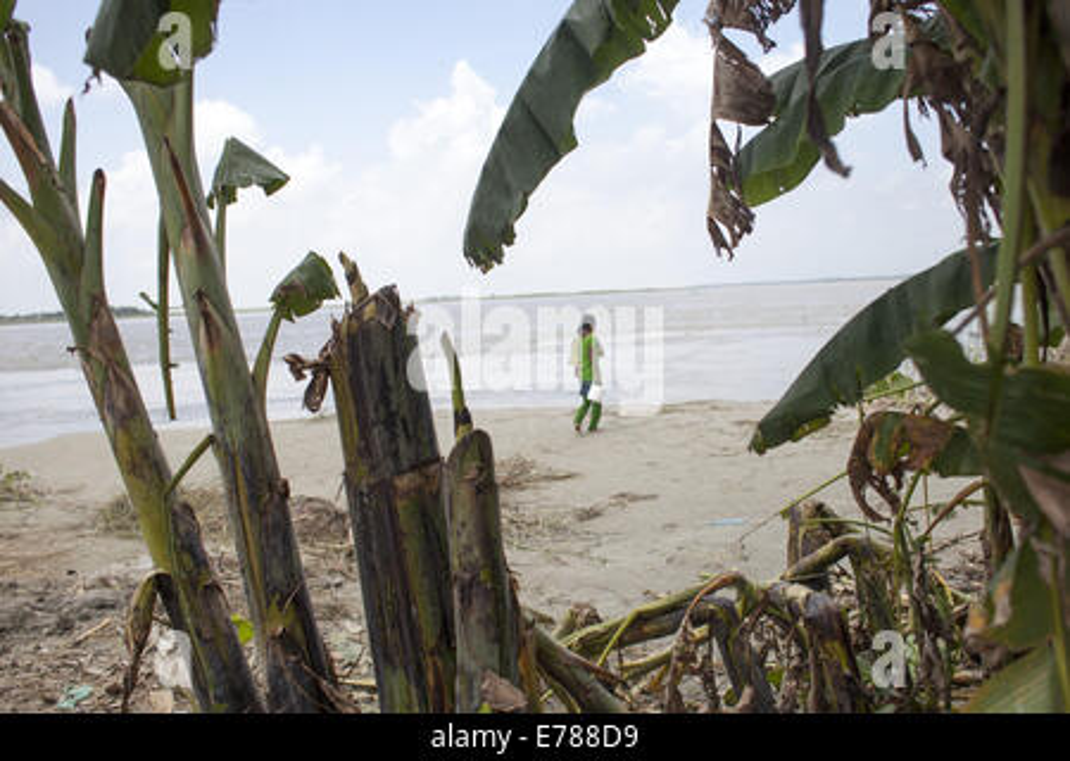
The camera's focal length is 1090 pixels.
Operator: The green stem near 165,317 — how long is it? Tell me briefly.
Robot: Physically, the green stem near 165,317 is about 2 feet in length.
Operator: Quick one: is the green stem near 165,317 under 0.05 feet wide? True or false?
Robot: False
